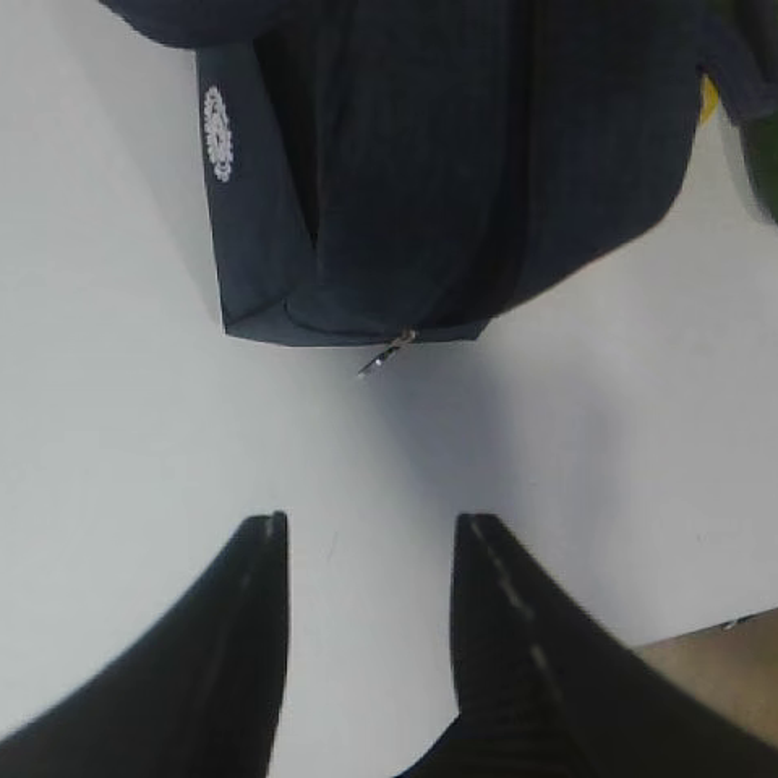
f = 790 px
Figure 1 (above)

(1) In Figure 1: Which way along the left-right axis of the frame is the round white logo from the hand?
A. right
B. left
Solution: B
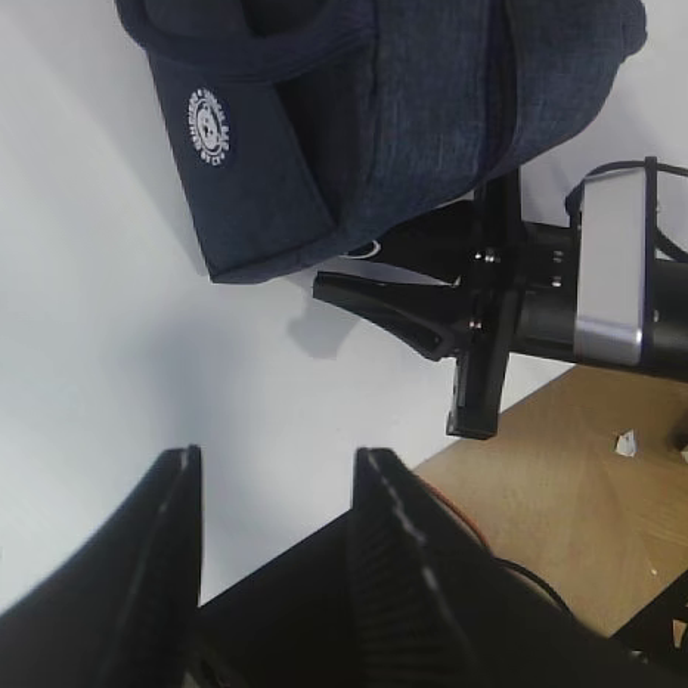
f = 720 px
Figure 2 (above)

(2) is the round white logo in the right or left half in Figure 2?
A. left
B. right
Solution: A
